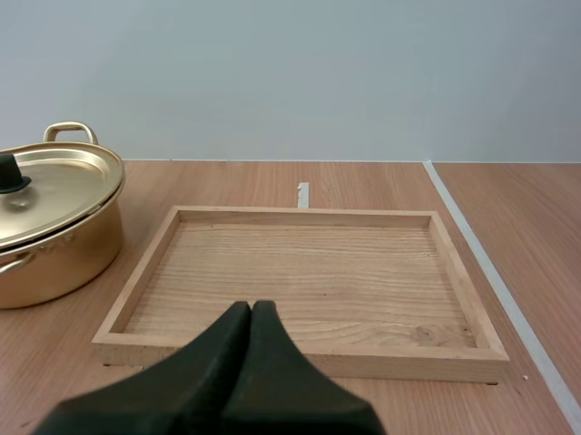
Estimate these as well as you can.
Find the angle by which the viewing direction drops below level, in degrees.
36°.
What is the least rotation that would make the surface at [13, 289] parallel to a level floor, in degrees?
78°.
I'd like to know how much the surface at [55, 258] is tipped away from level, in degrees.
78°.
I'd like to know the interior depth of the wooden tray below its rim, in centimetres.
1.5 centimeters.
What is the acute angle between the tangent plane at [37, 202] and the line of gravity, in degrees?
82°.
